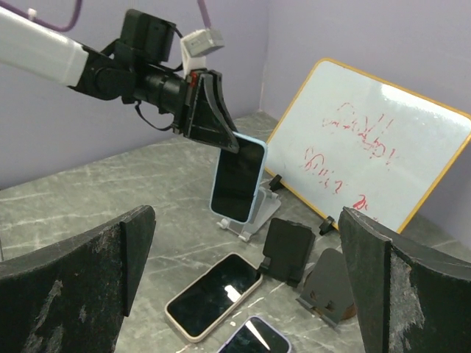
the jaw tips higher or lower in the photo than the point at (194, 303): higher
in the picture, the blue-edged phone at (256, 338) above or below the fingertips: below
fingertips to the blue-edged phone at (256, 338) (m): 0.359
